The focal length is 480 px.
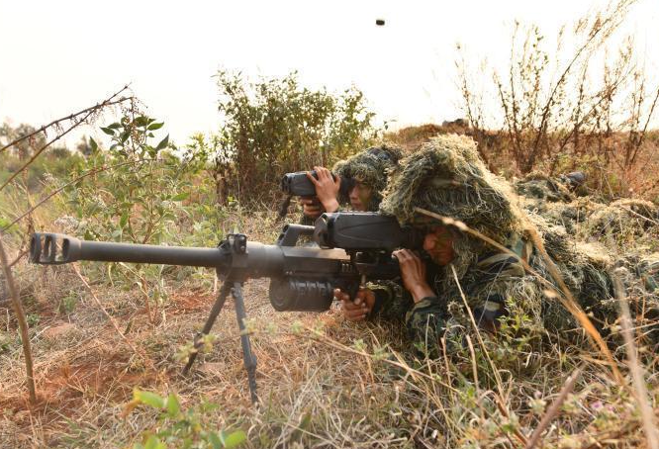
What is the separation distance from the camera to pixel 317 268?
239cm

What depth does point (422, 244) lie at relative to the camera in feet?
8.51

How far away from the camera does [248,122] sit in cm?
627

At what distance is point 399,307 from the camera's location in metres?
2.89

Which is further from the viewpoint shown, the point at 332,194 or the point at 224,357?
the point at 332,194

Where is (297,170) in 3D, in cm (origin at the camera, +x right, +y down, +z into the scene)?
(-43, -69, 627)

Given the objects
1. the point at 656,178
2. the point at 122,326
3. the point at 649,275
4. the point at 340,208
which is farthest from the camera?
the point at 656,178

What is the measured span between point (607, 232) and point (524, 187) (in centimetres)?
99

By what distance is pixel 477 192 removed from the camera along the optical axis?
88.4 inches

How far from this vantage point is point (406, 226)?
2.50 m

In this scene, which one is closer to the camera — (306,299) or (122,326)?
(306,299)

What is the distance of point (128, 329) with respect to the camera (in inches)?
113

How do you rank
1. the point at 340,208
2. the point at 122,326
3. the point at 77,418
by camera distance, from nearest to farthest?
the point at 77,418 < the point at 122,326 < the point at 340,208

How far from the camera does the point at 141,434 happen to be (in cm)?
185

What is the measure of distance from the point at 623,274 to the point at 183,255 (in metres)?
2.27

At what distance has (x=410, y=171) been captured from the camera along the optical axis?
2.31 metres

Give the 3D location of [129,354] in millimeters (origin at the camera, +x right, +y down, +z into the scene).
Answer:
(-1157, 751, 2668)

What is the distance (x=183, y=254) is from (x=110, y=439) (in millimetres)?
808

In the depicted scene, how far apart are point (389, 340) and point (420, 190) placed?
2.98 feet

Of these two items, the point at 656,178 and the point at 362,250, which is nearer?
the point at 362,250

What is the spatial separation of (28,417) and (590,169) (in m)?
5.47

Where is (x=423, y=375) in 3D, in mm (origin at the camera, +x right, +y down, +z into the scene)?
(355, 574, 1845)

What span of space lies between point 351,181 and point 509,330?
1785 mm
